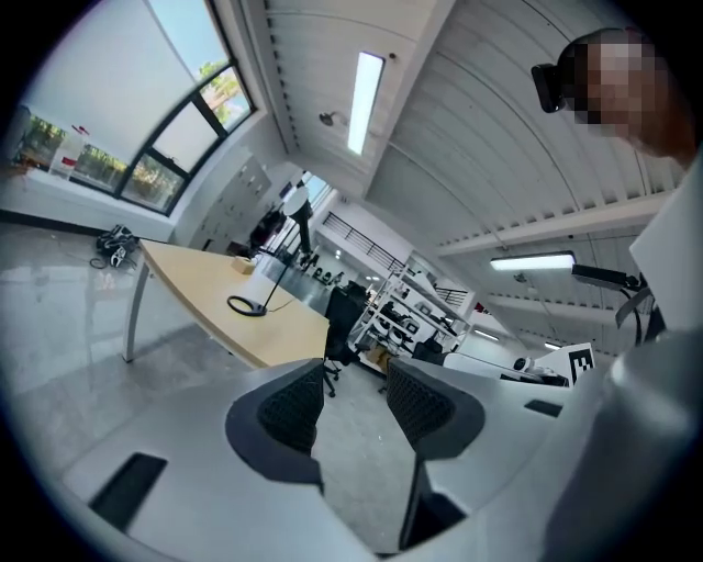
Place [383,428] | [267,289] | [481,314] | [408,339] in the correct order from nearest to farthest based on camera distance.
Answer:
[267,289] → [383,428] → [408,339] → [481,314]

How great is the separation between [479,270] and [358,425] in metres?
3.379

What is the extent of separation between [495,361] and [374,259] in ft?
15.963

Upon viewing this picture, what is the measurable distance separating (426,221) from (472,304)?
2.272 m

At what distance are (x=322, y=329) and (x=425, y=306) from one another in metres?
2.453

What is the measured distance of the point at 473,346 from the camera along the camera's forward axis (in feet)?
14.713

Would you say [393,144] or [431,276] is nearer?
[393,144]

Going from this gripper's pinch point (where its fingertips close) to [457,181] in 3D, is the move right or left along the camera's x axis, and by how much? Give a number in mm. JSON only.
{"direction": "right", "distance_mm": 1245}

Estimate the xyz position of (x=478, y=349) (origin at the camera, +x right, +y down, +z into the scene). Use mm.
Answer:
(4056, 2263, 4319)

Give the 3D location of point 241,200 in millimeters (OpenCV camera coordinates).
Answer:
(-1713, -1226, 2145)

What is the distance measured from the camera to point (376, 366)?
275.6 cm

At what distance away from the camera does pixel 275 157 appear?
8.692 feet

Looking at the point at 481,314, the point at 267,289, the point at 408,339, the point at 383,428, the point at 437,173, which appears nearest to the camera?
the point at 267,289

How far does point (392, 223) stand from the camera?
10.402 feet

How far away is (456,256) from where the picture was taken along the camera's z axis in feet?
9.976

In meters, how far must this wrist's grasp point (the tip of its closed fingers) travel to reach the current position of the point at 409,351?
3.062

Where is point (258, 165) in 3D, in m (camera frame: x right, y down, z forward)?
(-1.383, -1.700, 1.984)

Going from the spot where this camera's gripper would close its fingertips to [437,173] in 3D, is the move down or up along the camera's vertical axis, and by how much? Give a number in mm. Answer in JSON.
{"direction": "up", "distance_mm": 1346}

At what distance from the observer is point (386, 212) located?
10.286 feet

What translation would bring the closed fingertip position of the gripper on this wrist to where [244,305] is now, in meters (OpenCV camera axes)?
(-0.507, 0.070, 0.578)

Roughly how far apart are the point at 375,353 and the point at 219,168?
12.581 ft

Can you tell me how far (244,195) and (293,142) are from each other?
1.603 m

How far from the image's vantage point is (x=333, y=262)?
4.890 meters

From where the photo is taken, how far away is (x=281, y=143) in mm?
2503

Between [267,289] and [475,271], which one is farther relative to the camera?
[475,271]

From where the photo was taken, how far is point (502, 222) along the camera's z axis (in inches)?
63.23

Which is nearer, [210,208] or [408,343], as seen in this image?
[210,208]
